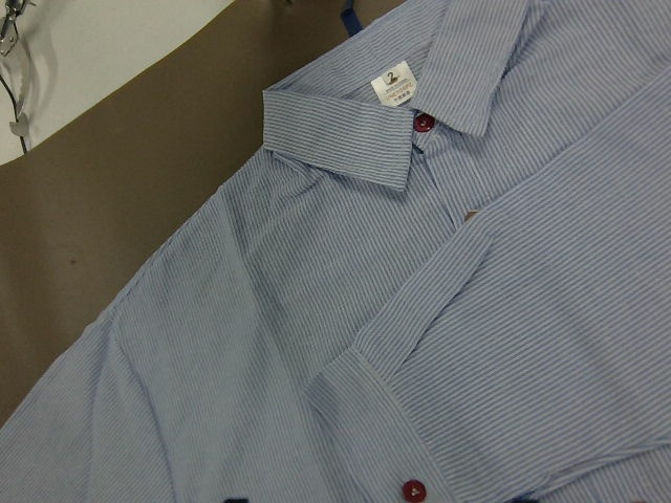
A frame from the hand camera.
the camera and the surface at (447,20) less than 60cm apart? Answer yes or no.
yes
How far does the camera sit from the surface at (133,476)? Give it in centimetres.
It's 33.3cm away.
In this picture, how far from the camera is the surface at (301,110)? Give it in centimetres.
Around 33.0cm.
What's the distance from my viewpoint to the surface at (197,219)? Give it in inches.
Roughly 13.7in.
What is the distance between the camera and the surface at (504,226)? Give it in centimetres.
Around 27.4cm.
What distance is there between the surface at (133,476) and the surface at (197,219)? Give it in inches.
7.2in or so.
